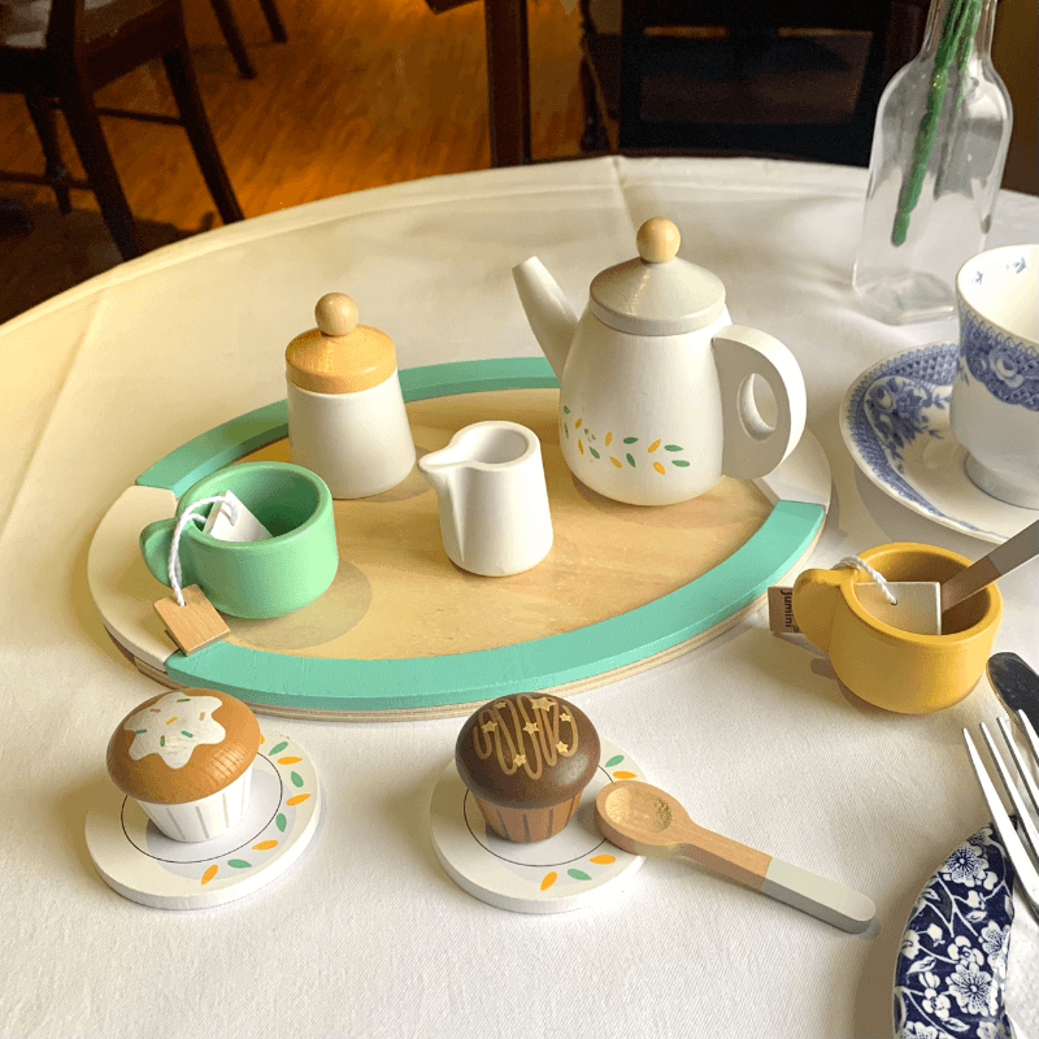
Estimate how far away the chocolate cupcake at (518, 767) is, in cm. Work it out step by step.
Opposite edges: (527, 693), (527, 843)
Actual size ≈ 6.9 cm
Size in the image = 843 - 693 = 150 px
Focal length ≈ 1080 px
Depth = focal length × actual size / size in the image = 1080 × 6.9 / 150 = 49.7 cm
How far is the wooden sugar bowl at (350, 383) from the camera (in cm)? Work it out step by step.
Opposite edges: (325, 294), (366, 497)
Actual size ≈ 13.6 cm
Size in the image = √((366 - 325)² + (497 - 294)²) = 207 px
Depth = focal length × actual size / size in the image = 1080 × 13.6 / 207 = 71.0 cm
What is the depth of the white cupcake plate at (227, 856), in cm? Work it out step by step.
Opposite edges: (91, 858), (320, 787)
Actual size ≈ 11.7 cm
Size in the image = √((320 - 91)² + (858 - 787)²) = 240 px
Depth = focal length × actual size / size in the image = 1080 × 11.7 / 240 = 52.6 cm
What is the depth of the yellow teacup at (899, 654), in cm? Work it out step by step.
Opposite edges: (793, 614), (1002, 614)
Actual size ≈ 11.2 cm
Size in the image = 1002 - 793 = 209 px
Depth = focal length × actual size / size in the image = 1080 × 11.2 / 209 = 57.9 cm
